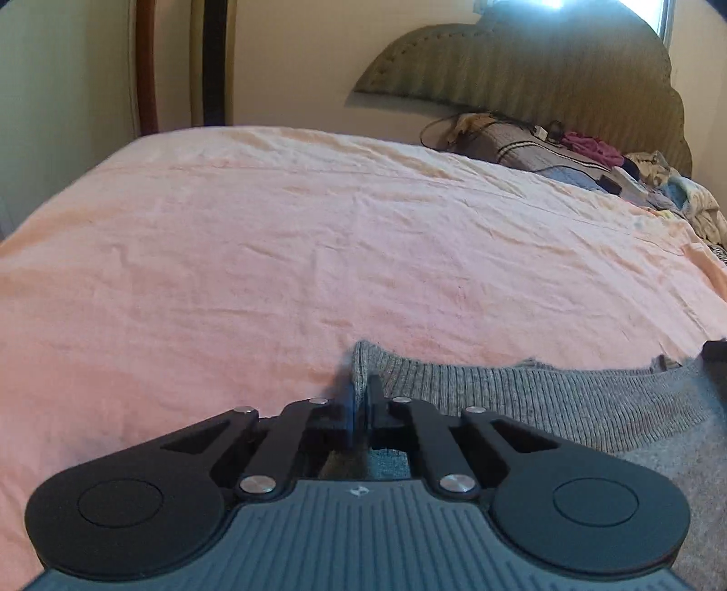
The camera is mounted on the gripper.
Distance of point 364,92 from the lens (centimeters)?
97.2 cm.
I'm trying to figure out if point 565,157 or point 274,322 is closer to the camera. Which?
Point 274,322.
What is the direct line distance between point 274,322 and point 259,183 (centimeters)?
18.7 cm.
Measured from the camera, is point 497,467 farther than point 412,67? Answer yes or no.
No.
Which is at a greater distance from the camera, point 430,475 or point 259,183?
Point 259,183.
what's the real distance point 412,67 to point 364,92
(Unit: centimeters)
18.3 cm.
